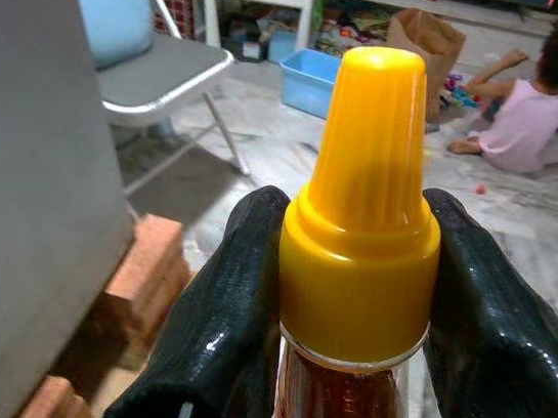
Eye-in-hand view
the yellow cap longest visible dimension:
5.4 centimetres.
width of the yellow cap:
2.4 centimetres.
